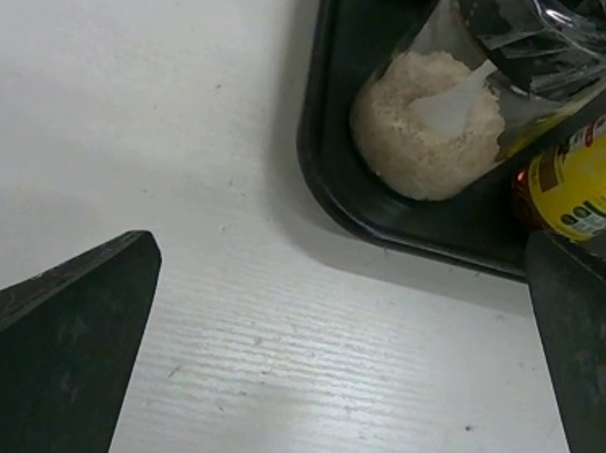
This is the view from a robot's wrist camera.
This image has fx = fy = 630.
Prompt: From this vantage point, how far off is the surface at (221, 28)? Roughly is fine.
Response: I'd estimate 26 centimetres.

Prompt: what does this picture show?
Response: A wrist-camera view of a white surface with part of a black tray at the upper right, holding a clear bag or container of pale grainy stuff and a yellow-labelled item.

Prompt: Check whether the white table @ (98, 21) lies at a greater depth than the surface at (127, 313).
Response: Yep

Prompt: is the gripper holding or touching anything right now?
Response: No, the jaws are open with nothing between them but the white surface in view.

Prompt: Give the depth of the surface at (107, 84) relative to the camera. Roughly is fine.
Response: Close to 24 centimetres.

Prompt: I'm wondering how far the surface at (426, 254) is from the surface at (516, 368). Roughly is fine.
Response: Just about 6 centimetres.

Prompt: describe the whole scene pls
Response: Two dark gripper jaws show at the lower left and lower right, open over a white surface with faint streaks and small specks. A black tray with a rounded corner comes in from the upper right. In it are a clear plastic package of pale, grainy material with a whitish scoop-like piece on it, and a container with a yellow label.

